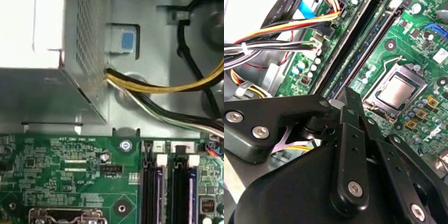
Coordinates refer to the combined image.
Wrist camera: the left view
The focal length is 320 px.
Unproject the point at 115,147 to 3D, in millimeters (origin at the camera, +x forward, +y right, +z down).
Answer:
(222, 3, 25)

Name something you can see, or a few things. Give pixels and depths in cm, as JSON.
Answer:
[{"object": "twin stick", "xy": [159, 206], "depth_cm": 20.7}, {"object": "board", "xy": [87, 183], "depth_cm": 22.0}, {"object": "ram", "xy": [182, 206], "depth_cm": 20.3}]

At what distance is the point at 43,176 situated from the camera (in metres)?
0.222

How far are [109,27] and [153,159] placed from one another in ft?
0.312

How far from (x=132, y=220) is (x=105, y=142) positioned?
0.057 metres

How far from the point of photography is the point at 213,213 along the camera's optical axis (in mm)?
204

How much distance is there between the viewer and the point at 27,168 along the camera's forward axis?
223 millimetres

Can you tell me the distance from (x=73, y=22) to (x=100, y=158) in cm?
13.5

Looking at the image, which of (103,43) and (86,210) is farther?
(86,210)

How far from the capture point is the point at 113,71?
8.44 inches

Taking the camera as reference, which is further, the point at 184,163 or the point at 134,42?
the point at 134,42

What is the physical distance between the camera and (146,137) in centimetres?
23.0

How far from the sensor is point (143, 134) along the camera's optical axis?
9.09 inches

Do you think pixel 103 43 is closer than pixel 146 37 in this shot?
Yes

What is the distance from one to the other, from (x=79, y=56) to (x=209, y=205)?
0.148 meters

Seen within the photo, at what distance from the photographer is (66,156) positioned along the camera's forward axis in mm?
223

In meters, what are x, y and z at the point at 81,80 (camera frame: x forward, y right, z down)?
(0.115, -0.010, -0.011)

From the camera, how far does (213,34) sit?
23.9 centimetres
